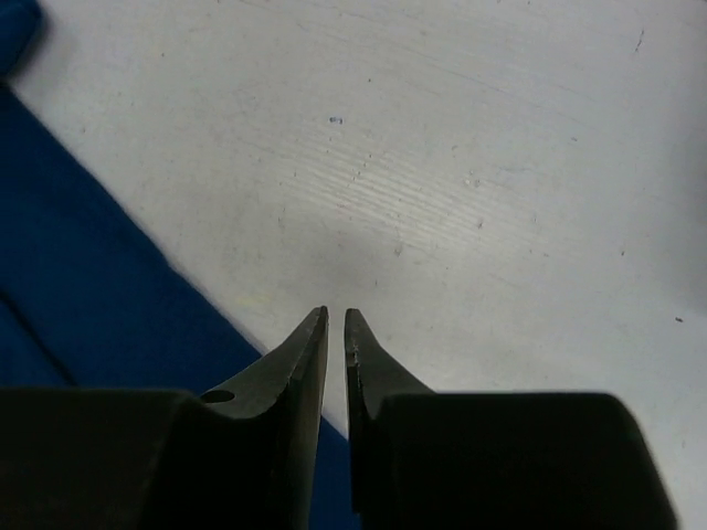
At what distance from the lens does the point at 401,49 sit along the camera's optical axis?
0.750ft

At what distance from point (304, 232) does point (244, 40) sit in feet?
0.348

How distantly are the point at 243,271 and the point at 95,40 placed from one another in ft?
0.472

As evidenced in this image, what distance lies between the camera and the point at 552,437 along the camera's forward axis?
0.106 ft

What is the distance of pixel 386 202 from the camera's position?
0.236 metres

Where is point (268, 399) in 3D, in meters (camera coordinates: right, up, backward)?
(-0.014, -0.022, -0.074)

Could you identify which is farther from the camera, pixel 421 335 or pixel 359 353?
pixel 421 335

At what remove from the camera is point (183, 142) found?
0.231m

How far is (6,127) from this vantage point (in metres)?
0.226

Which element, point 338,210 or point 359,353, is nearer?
point 359,353

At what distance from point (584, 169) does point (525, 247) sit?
54 millimetres

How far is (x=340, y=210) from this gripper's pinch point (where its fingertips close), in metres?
0.100

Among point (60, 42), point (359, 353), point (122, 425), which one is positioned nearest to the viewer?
point (122, 425)

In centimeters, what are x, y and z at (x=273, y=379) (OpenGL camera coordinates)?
(-1.6, -2.2, -8.6)

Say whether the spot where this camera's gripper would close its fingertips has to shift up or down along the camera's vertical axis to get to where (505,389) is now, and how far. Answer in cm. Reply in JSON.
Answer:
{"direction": "down", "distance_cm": 5.1}

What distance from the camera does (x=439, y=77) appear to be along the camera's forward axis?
0.230 meters

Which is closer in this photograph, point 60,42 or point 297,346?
point 297,346

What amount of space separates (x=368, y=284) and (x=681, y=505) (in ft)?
0.693

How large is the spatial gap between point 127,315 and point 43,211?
2.81 inches

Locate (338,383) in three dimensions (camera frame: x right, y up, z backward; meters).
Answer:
(-0.009, -0.063, -0.245)

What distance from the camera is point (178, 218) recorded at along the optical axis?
235 mm

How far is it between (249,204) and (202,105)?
0.190ft

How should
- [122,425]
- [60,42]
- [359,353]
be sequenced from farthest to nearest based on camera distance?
[60,42]
[359,353]
[122,425]

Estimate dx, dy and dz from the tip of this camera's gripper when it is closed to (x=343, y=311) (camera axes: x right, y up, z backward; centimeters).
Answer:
(0.0, -0.6, -9.2)

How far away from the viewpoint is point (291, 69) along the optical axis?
0.229 meters

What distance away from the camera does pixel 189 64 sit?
228mm

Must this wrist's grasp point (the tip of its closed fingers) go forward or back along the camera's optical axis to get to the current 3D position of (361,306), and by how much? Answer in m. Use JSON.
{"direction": "forward", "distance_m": 0.092}
